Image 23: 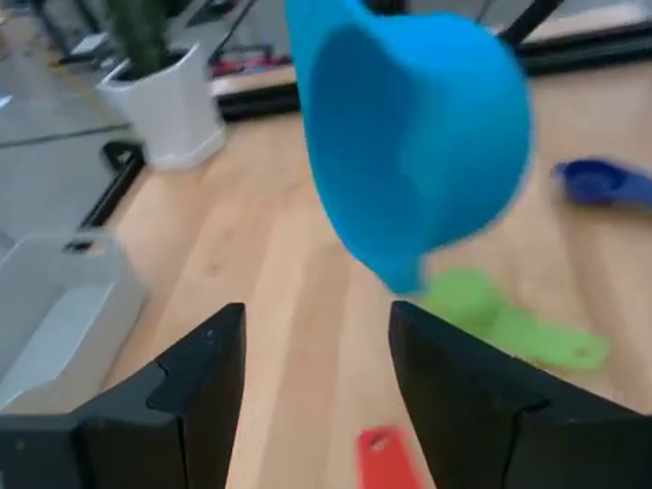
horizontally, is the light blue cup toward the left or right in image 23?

Right

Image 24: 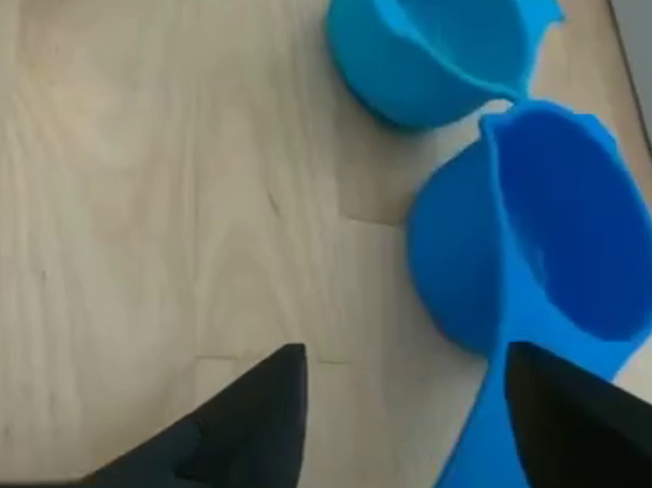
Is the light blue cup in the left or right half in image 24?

Right

